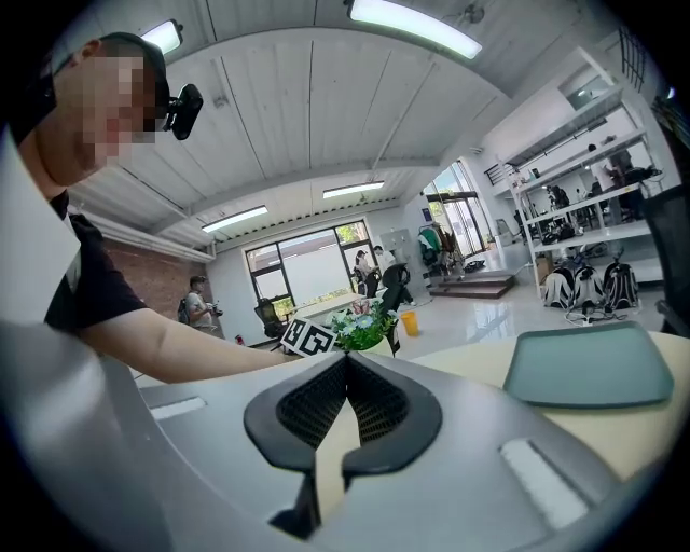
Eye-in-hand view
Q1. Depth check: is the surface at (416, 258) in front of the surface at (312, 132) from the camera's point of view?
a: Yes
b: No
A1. b

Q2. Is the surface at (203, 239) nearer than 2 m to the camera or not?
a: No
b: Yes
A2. a

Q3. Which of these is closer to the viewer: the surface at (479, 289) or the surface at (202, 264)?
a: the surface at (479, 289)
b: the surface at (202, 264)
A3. a

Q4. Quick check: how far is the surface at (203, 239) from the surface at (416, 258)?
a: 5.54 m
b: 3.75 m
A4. a

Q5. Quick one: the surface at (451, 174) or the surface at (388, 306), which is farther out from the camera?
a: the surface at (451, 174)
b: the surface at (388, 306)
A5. a

